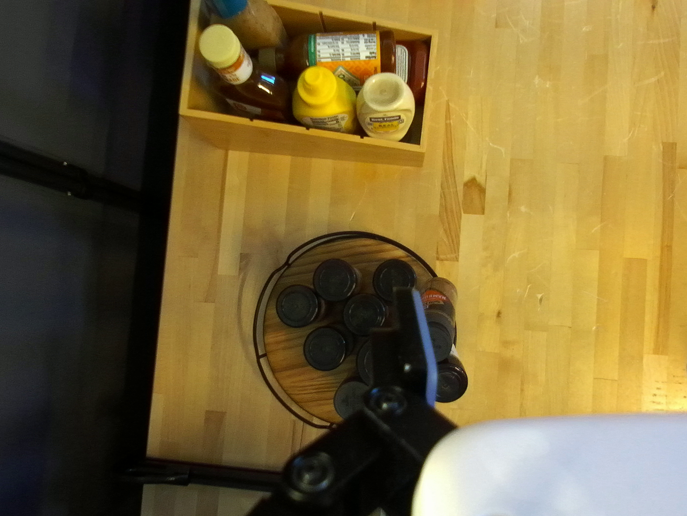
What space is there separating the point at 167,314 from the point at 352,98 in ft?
1.20

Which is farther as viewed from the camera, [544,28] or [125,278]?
[125,278]

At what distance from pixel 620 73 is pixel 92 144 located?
0.74m

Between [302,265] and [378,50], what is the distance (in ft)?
0.85

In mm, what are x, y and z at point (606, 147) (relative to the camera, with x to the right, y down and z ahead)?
(326, -137, 616)

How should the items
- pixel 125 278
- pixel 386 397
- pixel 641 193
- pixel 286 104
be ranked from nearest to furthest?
pixel 386 397
pixel 286 104
pixel 641 193
pixel 125 278

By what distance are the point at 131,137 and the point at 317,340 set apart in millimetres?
568

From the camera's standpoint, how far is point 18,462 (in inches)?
24.68

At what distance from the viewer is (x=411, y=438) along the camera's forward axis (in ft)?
0.31

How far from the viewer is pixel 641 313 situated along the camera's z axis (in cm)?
59.7

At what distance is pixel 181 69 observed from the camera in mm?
915

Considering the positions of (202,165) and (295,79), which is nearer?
(295,79)

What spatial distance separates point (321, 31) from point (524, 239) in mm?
351

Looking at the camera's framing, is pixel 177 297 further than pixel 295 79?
Yes

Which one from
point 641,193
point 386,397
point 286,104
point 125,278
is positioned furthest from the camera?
point 125,278

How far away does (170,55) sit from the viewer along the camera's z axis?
91.9 cm

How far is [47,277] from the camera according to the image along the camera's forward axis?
26.65 inches

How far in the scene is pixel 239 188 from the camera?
66.6cm

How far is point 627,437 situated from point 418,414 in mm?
38

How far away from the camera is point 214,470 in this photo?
2.074ft

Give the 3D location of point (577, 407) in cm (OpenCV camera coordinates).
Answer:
(28.4, 18.1, 59.7)

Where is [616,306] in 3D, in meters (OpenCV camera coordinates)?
(0.333, 0.058, 0.601)

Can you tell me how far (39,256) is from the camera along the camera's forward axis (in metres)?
0.66
